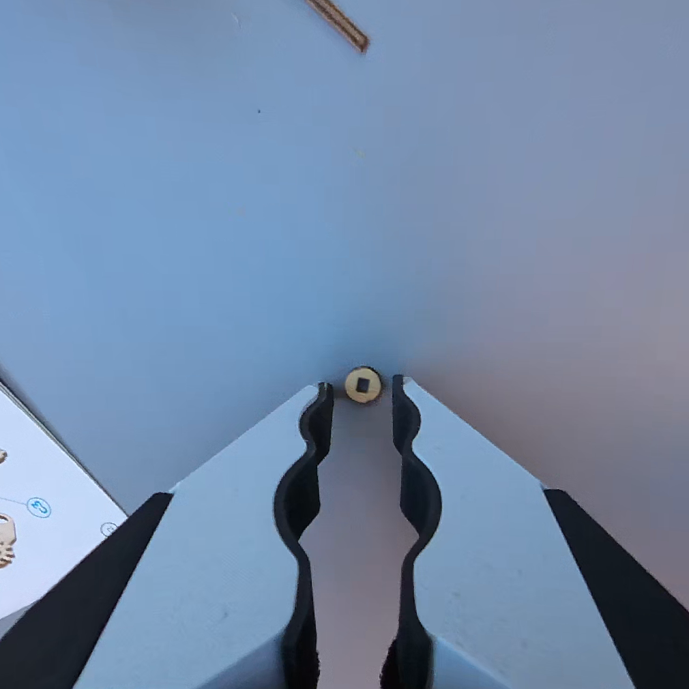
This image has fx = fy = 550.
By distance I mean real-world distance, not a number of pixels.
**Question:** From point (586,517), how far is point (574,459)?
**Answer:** Around 7.7 cm.

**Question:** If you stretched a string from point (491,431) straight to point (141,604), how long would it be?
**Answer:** Around 11.0 cm.

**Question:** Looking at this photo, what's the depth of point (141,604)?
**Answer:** Around 7.1 cm.

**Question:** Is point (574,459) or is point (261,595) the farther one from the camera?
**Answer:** Point (574,459).

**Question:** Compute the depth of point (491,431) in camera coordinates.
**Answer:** Around 15.5 cm.

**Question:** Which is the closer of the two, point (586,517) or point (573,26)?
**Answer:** Point (586,517).

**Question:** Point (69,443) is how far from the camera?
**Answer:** Around 17.0 cm.

